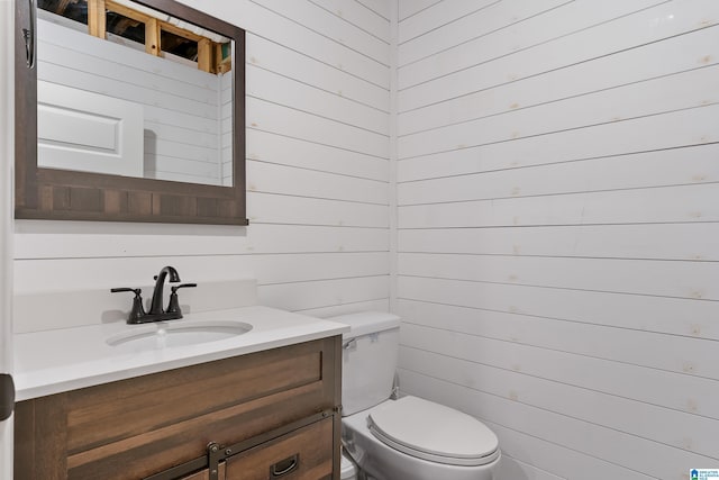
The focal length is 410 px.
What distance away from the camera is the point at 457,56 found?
1924 mm

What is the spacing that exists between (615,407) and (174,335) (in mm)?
1532

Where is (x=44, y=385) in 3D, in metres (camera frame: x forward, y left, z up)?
(0.72, 0.56, -0.26)

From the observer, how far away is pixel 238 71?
5.06ft

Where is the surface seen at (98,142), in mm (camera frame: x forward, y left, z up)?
(1240, 794, 297)

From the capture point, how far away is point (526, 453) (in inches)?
66.3

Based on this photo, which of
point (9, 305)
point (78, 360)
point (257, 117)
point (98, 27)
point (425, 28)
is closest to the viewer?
point (9, 305)

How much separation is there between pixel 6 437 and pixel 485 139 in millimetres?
1797

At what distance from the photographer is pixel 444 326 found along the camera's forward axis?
6.48 feet

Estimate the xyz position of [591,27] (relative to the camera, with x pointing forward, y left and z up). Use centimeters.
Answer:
(152, -87, 79)

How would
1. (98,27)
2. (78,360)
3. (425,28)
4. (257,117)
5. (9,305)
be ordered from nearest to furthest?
(9,305) < (78,360) < (98,27) < (257,117) < (425,28)

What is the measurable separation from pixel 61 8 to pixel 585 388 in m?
2.14

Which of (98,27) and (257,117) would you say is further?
(257,117)

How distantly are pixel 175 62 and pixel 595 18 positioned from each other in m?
1.54

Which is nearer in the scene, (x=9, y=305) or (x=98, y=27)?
(x=9, y=305)

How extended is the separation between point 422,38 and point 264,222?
4.15 feet

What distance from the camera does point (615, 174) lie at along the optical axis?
1473 millimetres

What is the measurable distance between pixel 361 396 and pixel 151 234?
103 cm

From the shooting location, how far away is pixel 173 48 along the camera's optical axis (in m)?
1.42

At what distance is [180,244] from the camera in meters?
1.41

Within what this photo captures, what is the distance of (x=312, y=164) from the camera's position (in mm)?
1819

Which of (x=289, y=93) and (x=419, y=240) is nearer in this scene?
(x=289, y=93)

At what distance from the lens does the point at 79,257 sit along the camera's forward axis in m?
1.21
